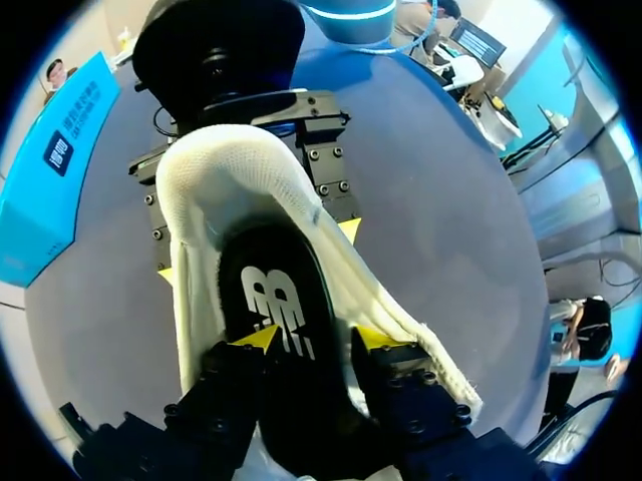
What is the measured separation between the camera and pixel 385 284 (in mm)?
163

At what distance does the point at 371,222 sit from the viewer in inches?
6.90

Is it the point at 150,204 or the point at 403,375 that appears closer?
the point at 403,375

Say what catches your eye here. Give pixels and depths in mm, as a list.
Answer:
- black insole (286, 320): 108 mm

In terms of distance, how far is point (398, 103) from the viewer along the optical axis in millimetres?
232

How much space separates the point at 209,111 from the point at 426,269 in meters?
0.198

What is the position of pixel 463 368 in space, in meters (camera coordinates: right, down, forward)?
(0.146, 0.124, 0.149)

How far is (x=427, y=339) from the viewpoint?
79 millimetres

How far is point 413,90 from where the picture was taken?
0.829 ft

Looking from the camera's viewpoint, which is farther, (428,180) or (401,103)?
(401,103)

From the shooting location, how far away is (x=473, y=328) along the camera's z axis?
0.531 ft

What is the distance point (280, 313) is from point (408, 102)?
31.5 cm

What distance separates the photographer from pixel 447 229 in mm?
185

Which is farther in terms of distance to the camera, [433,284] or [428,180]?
[428,180]

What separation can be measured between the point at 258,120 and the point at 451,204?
204 millimetres

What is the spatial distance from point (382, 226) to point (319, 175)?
0.089 m

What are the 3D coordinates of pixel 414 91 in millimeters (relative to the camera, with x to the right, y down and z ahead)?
(156, -250, 252)

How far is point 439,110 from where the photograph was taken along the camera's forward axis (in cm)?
24.7
